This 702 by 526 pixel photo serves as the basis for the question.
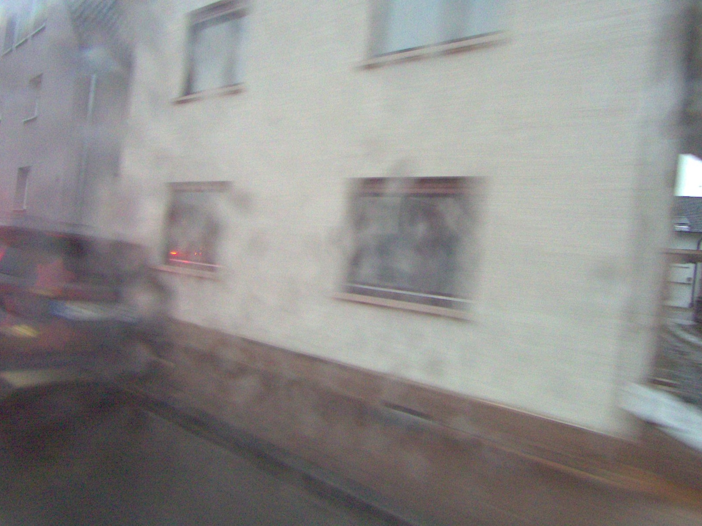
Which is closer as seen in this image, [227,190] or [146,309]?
[146,309]

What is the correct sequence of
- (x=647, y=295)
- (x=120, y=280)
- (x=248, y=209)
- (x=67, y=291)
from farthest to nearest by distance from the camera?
(x=248, y=209)
(x=647, y=295)
(x=120, y=280)
(x=67, y=291)

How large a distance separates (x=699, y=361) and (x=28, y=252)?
16.1 m

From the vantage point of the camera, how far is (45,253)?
3115 millimetres

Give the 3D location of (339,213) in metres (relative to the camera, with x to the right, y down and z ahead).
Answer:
(-0.14, -0.58, 5.28)

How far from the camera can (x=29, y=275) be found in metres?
2.91

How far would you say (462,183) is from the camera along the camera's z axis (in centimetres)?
458

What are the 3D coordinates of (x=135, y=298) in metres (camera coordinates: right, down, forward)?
(-1.74, 0.28, 3.50)

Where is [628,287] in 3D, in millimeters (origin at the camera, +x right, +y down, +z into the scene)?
(2369, 201, 3681)

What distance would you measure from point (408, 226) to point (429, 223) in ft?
2.01

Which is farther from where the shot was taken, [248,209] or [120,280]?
[248,209]

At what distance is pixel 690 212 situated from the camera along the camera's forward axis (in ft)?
129

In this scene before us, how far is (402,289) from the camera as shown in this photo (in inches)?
199

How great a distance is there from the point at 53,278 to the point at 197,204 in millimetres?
4853

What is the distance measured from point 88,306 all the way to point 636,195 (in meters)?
4.49

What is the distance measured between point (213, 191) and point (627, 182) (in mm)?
5401

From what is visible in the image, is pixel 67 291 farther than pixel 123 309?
No

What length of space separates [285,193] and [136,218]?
11.5 feet

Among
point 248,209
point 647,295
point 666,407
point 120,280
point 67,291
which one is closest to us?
point 67,291

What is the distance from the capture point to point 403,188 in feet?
16.3

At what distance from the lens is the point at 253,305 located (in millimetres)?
5939

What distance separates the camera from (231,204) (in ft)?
20.7

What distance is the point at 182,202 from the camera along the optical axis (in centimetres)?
759
